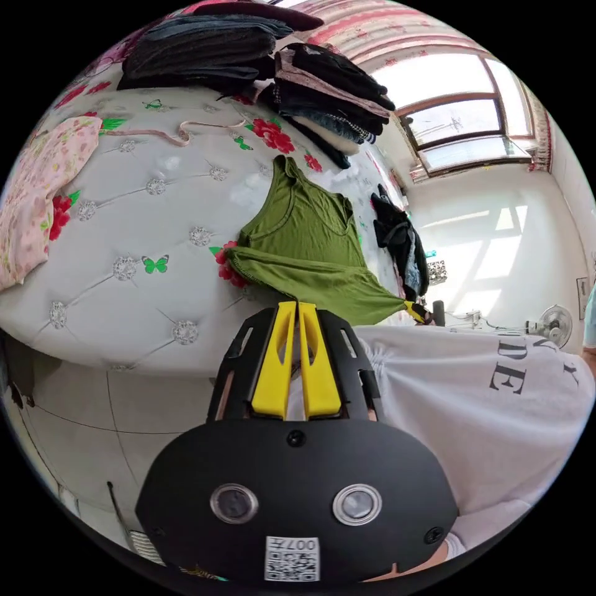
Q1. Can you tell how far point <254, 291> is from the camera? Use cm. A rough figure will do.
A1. 33

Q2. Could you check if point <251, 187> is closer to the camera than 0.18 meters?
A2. no

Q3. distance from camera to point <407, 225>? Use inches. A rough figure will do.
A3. 38

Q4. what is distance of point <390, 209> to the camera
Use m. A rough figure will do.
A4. 0.91

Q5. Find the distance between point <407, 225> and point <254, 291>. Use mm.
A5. 1143

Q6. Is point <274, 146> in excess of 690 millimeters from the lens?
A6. no

